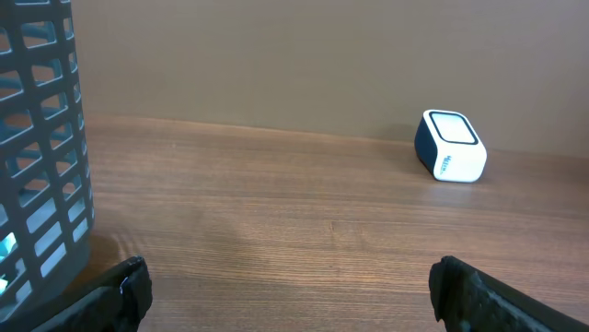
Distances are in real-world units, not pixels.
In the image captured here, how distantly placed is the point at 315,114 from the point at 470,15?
1.064 feet

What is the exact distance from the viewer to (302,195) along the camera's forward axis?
42.9cm

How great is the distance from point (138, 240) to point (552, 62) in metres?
0.754

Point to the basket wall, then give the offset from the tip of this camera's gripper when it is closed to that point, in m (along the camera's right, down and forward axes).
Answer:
[41, 157], offset (-0.172, -0.040, 0.107)

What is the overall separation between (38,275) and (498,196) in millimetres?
588

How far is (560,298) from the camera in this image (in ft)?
1.049

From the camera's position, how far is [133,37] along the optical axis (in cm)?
53.0

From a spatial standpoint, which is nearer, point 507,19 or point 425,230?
point 425,230

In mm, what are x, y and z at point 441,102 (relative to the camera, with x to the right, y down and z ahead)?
(295, -129, 601)

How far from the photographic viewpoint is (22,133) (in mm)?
182

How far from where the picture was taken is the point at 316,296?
29.0 cm

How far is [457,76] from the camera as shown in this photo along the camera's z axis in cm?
57.3

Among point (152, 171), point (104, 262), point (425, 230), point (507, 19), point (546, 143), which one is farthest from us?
point (546, 143)

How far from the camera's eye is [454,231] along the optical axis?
39.6 cm

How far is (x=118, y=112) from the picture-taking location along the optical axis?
0.602 m

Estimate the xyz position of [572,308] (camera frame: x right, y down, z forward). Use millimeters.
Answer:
(291, 148, 310)

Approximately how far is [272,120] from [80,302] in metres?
0.564

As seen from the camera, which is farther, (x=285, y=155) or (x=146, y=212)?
(x=285, y=155)
